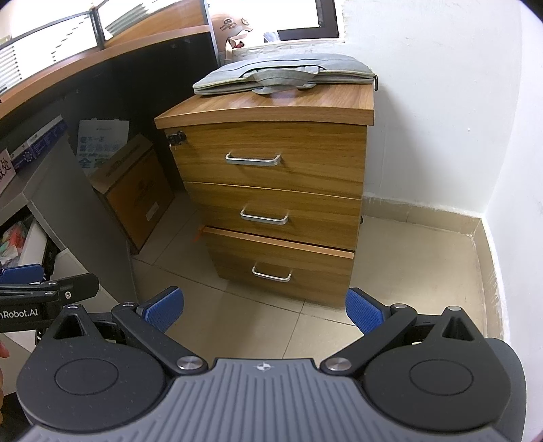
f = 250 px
Has pixel (60, 229) got more than 600 millimeters of space between it and the camera? Yes or no?
no

Has pixel (213, 383) got more than 87 millimeters of space between it and the camera? Yes or no?
no

Has pixel (184, 248) got more than 2300 millimeters of space between it and the camera? Yes or no?
no

